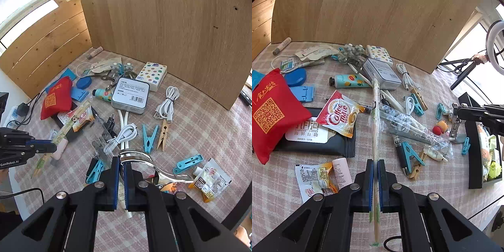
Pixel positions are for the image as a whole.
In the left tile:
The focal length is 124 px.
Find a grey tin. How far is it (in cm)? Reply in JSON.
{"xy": [131, 94], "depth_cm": 23.4}
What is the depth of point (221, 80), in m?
0.166
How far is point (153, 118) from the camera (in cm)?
23.7
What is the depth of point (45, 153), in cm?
20.0
